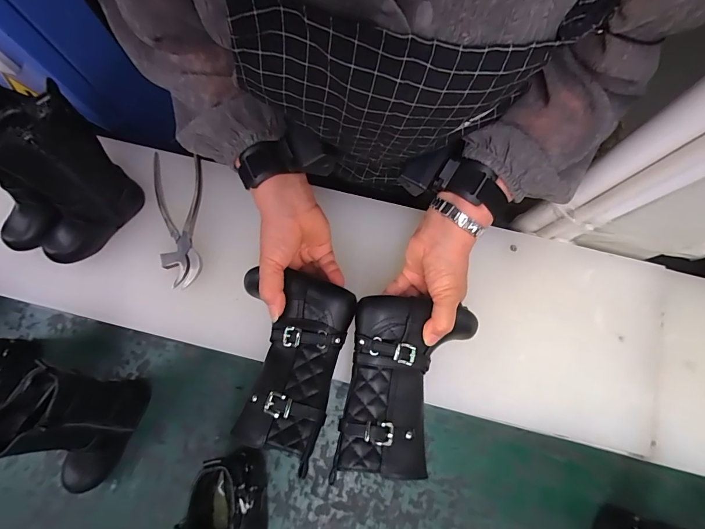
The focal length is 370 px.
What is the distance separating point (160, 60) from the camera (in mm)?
353

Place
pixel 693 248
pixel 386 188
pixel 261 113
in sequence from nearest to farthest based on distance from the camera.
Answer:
pixel 261 113 < pixel 693 248 < pixel 386 188

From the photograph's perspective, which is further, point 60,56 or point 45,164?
point 60,56

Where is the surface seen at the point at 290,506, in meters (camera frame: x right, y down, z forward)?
(-0.078, 0.302, 0.467)

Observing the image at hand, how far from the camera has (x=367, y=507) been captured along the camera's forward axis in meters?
0.47

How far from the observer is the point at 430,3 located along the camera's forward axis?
0.20 meters

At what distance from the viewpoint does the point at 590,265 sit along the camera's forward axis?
0.49 metres

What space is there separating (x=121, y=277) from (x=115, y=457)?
22.9 centimetres

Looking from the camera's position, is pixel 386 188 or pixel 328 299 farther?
pixel 386 188

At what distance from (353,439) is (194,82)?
355 millimetres

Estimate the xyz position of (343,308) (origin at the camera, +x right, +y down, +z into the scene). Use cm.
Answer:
(-0.9, 4.6, 38.4)

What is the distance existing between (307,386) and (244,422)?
6.6 cm

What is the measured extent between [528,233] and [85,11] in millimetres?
625

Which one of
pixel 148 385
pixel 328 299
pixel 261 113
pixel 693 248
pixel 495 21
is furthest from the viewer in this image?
pixel 148 385

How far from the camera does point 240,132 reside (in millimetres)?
350

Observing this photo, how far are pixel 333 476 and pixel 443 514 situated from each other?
0.14 m

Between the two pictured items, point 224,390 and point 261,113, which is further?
point 224,390

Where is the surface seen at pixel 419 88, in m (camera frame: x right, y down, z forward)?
(0.042, -0.112, 0.238)

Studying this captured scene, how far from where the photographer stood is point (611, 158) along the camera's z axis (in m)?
0.35

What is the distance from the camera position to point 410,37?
0.21m

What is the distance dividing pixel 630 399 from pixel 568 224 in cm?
22.3

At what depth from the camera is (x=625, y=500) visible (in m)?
0.46

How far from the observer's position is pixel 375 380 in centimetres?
35.6
